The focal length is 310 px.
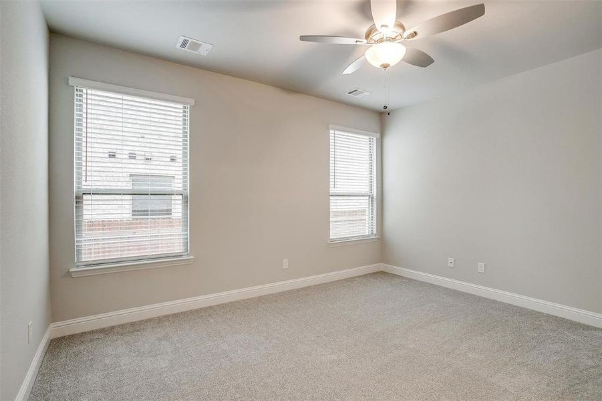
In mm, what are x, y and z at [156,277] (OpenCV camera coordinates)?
(-1545, 815, 3324)

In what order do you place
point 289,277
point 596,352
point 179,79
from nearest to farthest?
point 596,352 → point 179,79 → point 289,277

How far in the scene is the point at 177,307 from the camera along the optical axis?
3422 millimetres

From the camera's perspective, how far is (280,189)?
14.0 feet

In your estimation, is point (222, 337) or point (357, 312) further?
point (357, 312)

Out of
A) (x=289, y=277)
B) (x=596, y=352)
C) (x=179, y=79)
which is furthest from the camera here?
(x=289, y=277)

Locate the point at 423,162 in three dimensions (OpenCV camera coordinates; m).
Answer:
(1.88, -0.59, 4.77)

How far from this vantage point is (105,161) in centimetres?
307

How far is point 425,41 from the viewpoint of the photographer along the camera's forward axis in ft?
9.62

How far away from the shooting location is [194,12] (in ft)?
8.21

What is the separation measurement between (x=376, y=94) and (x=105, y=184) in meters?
3.57

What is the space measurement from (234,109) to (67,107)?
1.67 meters

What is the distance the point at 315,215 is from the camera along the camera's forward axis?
4602 mm

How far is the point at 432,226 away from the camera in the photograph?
4.65m

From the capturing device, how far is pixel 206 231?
11.9 ft

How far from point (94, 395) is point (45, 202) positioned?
1.65 meters

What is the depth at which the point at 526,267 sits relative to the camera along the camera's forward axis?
144 inches

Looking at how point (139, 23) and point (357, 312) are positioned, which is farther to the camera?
point (357, 312)

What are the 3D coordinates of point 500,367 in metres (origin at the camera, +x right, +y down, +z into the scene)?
(1.48, 1.24, 2.33)

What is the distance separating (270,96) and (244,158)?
924 mm

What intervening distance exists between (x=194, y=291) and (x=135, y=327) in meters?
0.68

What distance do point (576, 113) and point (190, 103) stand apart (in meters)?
4.13

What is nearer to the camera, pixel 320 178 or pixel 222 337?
pixel 222 337
